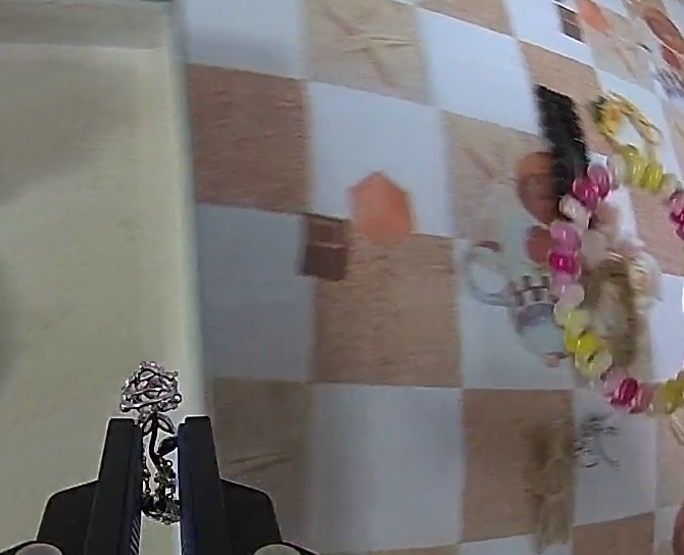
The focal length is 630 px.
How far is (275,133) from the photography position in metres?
0.251

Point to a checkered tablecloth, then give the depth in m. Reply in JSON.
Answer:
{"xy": [371, 7], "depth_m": 0.297}

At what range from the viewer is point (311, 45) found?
0.897 ft

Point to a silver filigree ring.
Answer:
[151,395]

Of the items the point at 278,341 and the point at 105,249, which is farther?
the point at 278,341

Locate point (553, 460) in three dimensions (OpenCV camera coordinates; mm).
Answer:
(99, 79, 265)

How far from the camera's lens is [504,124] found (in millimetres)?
308

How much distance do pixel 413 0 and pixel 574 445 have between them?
0.759ft

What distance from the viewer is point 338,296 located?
242 mm

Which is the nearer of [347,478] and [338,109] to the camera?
[347,478]

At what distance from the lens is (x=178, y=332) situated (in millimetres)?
199

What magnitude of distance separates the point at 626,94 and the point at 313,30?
0.221 metres

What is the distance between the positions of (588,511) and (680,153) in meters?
0.245

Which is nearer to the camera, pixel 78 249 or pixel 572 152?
pixel 78 249

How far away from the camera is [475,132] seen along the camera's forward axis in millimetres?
298

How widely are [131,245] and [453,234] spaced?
138 millimetres

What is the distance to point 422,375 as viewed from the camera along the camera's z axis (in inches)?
9.74

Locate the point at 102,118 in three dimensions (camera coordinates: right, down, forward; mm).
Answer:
(-88, -61, 219)

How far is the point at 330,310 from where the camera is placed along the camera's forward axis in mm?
239
